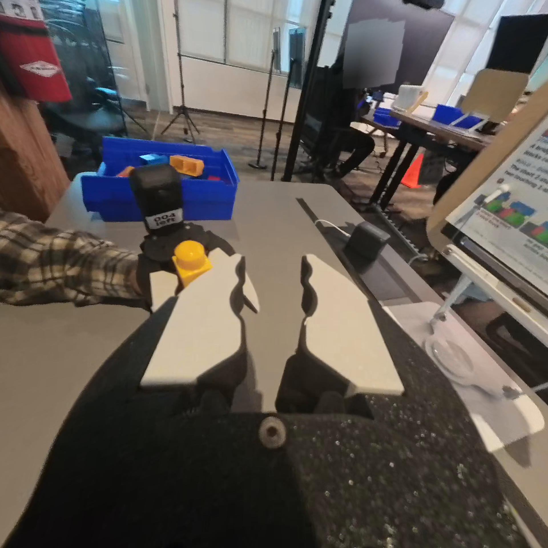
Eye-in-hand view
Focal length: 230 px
What is the depth value of the spot at pixel 136,473? I need it in metres. Leave out the unit. 0.04
Say whether the spot at pixel 118,46 is located less than 7 metres from the camera that shot this. yep
Is it the case that the spot at pixel 252,169 is closer to the camera than the spot at pixel 482,504? nope
Quick check: how far is the spot at pixel 136,473 from the spot at pixel 346,3? I need it in metres. Leave out the unit. 6.06
How do the spot at pixel 356,101 and the spot at pixel 346,3 compare, which is closer to the camera? spot at pixel 356,101
